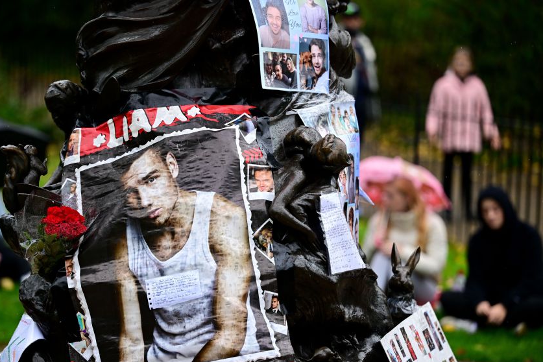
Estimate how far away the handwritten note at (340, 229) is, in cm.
807.8
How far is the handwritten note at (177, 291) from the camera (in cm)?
756.6
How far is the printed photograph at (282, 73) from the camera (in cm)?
846.9
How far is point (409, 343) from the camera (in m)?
8.49
